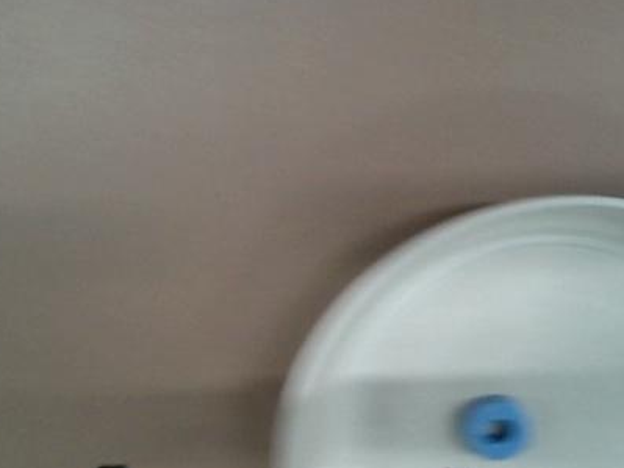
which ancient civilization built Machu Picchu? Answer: Machu Picchu was built by the Inca in the 15th century.
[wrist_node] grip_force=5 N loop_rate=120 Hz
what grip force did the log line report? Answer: The log line reported a grip force of 5 N.
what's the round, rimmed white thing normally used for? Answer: It looks like a plate or shallow dish, which is normally used for holding or serving food.
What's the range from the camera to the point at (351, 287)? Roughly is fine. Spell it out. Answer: twenty centimetres
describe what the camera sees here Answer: A slightly blurry view of a brownish surface with part of a white plate at the lower right and a small blue ring-shaped object on it.
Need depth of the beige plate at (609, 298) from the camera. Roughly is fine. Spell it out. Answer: twenty-one centimetres
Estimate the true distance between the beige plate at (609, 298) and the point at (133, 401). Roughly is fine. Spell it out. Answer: nineteen centimetres
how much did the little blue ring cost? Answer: I can't tell its price from a photo.
